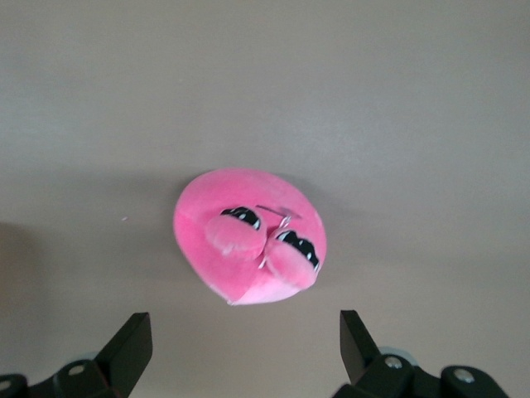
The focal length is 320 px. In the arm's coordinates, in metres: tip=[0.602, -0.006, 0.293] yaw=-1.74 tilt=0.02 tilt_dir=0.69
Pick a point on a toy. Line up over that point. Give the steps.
Toy: pixel (251, 235)
Spot straight below the gripper: (255, 254)
Error right in the image ≈ -0.004 m
Error up in the image ≈ 0.017 m
Image right, in the arm's axes = (cos(yaw), sin(yaw)) = (cos(-1.74), sin(-1.74)) = (-0.168, -0.986)
Image up, in the arm's axes = (-sin(yaw), cos(yaw)) = (0.986, -0.168)
Move = error right * image right + error up * image up = -0.004 * (-0.168, -0.986) + 0.017 * (0.986, -0.168) = (0.017, 0.001) m
Target = tip + move = (0.602, -0.006) + (0.017, 0.001) = (0.619, -0.005) m
Length of the move = sqrt(0.017^2 + 0.001^2) = 0.017 m
Lined up before the move (within 0.02 m)? 0.017 < 0.02, so yes
